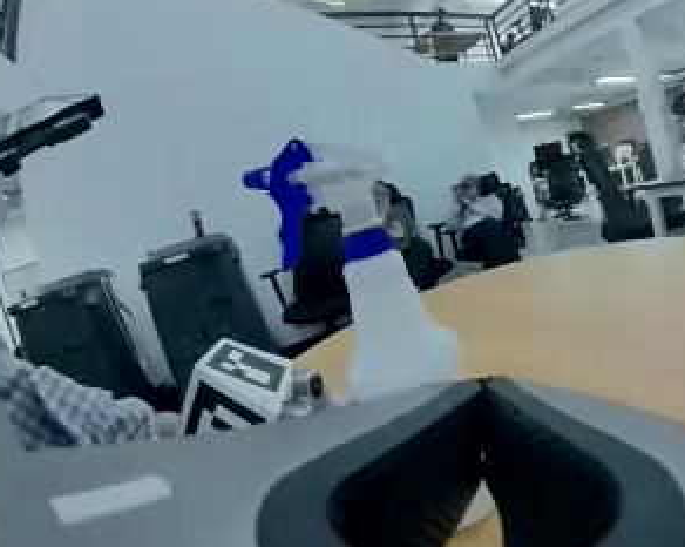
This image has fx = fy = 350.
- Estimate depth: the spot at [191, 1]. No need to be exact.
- Looks like 2.2 meters.
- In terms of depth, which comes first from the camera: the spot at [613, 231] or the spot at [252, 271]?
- The nearer one is the spot at [613, 231].
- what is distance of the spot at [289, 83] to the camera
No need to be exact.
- Roughly 2.5 meters from the viewpoint.
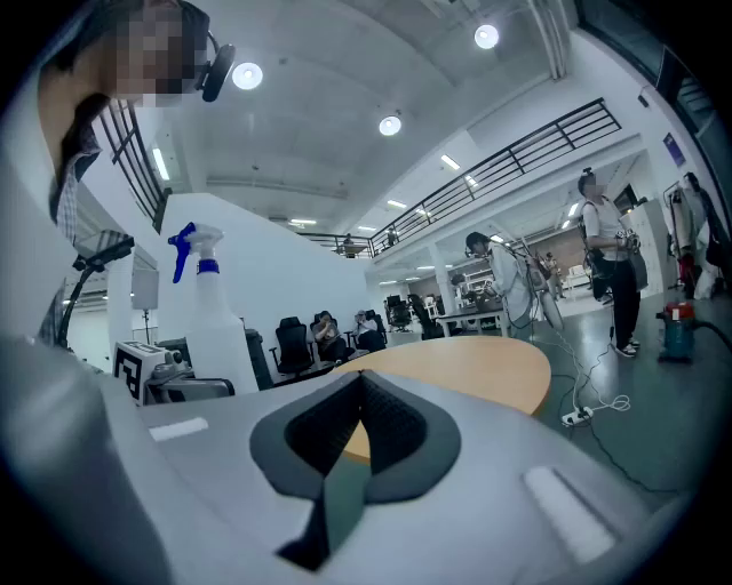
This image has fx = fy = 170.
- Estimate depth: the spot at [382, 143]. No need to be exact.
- Looks like 3.9 meters.
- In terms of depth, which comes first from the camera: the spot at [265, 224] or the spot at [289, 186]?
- The nearer one is the spot at [265, 224].
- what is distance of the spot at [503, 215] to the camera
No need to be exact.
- Roughly 2.9 meters from the viewpoint.
